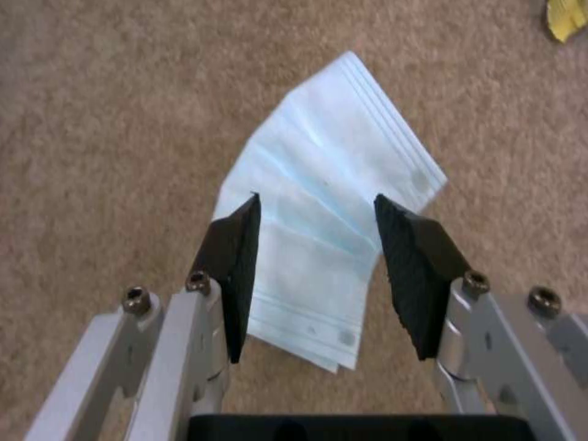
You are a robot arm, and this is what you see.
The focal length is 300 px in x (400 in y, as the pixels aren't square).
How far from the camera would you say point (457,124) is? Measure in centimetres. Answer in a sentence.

Point (457,124) is at a depth of 18.1 cm.

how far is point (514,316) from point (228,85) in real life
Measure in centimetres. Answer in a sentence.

Measured point to point, point (228,85) and point (514,316) are 16.9 cm apart.

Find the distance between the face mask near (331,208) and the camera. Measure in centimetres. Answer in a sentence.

The camera sees the face mask near (331,208) at a depth of 16.6 cm.

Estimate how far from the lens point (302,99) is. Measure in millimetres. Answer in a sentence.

The z-distance from the camera to point (302,99) is 178 mm.

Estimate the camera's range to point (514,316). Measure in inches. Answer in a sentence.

The depth of point (514,316) is 2.7 in.

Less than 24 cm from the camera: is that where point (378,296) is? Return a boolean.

True

